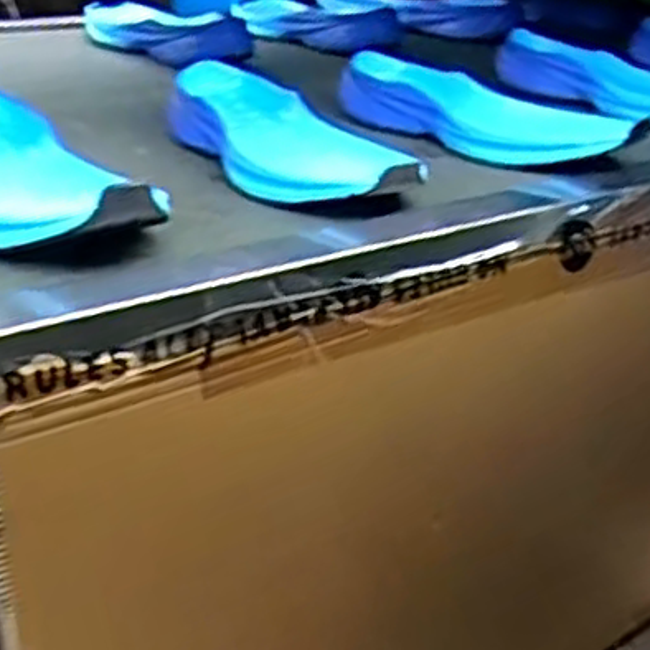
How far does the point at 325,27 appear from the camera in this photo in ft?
3.893

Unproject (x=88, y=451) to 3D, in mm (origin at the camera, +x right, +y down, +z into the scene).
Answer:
(-111, 59, 497)

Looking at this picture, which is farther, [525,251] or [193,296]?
[525,251]

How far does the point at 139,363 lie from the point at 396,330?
16.4 centimetres

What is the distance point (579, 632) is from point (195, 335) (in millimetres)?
530

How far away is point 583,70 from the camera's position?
98.6cm

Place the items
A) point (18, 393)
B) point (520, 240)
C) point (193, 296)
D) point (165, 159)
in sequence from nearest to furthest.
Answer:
point (18, 393)
point (193, 296)
point (520, 240)
point (165, 159)

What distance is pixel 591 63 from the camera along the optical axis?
98.9 cm

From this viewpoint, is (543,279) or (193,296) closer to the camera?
(193,296)

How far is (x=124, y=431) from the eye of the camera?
50.5 centimetres

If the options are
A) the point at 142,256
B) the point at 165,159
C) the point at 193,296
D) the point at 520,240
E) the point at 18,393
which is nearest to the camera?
the point at 18,393

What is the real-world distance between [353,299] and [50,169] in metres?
0.193

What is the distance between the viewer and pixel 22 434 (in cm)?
47.3

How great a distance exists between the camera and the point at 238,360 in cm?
53.5

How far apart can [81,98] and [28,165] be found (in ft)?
1.018

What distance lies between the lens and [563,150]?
755 mm

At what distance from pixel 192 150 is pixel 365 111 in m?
0.169

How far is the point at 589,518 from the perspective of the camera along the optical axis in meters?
0.876

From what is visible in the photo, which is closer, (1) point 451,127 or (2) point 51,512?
(2) point 51,512

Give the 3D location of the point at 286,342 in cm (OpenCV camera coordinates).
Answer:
(-2.0, 0.9, 55.4)

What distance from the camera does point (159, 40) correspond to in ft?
3.603

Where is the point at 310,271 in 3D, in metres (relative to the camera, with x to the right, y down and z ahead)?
(-0.007, -0.028, 0.555)

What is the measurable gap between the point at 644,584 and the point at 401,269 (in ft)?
1.625
